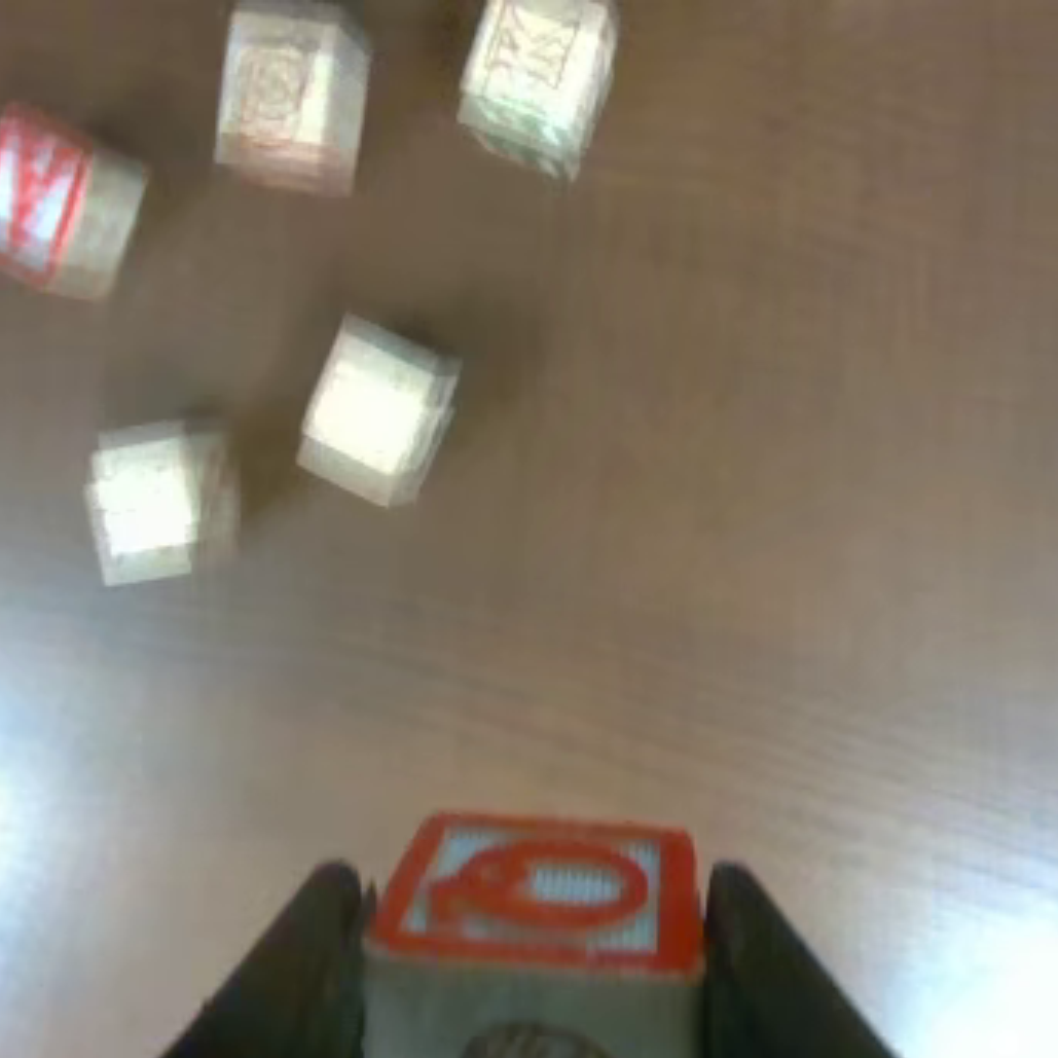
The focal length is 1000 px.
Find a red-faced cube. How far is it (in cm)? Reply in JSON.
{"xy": [532, 939], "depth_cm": 7.9}
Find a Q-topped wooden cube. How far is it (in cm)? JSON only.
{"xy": [300, 57], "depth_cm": 26.0}
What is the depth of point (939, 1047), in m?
0.306
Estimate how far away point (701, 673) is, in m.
0.300
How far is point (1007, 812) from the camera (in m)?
0.293
